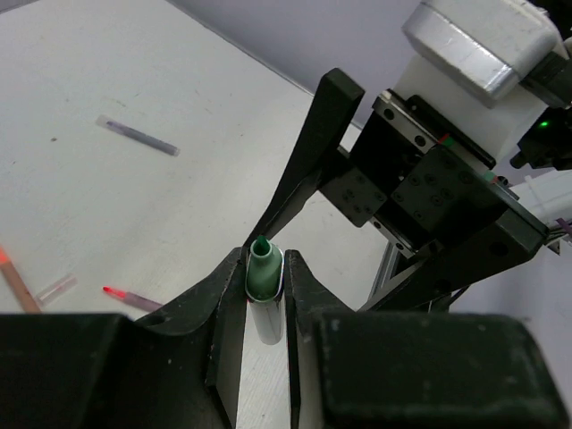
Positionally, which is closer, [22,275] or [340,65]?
[22,275]

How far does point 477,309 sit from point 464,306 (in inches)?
1.13

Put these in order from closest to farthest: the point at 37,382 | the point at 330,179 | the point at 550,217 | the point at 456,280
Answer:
the point at 37,382 → the point at 456,280 → the point at 330,179 → the point at 550,217

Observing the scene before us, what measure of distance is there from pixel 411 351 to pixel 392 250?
56.8cm

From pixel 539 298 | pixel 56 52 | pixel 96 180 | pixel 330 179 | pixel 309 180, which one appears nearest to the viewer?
pixel 309 180

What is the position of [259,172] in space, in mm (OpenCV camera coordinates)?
(-31, -71, 556)

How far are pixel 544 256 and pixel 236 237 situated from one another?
65.4 cm

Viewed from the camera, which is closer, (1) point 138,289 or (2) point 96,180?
(1) point 138,289

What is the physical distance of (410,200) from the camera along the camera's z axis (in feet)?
0.610

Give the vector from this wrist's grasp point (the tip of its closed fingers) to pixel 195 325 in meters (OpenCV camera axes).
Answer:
(-0.011, 0.005, -0.080)

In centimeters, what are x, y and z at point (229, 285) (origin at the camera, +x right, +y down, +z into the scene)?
(-1.4, 1.9, 10.1)

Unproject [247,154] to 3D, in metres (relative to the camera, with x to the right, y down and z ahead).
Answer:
(-0.052, -0.102, 0.566)

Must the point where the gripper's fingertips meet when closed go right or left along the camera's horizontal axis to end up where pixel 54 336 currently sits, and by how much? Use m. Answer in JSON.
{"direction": "left", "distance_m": 0.016}

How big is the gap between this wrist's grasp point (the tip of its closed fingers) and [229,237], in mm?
338

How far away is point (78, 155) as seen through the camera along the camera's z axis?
1.510ft

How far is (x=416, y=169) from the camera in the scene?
0.170m

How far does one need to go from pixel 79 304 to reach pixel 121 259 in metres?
0.065

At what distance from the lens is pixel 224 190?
516 millimetres

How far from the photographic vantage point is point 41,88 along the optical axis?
1.606 feet

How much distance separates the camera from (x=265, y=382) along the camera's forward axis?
40.6 centimetres

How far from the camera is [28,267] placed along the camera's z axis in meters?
0.376

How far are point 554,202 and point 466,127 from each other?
1.100ft

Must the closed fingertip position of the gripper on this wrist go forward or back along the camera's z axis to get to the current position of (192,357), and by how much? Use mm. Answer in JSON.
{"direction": "back", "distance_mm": 100}

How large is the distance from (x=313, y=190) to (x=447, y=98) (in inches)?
3.58

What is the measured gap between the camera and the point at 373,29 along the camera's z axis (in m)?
0.622

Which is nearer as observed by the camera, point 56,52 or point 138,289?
point 138,289

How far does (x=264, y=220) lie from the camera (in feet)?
0.665
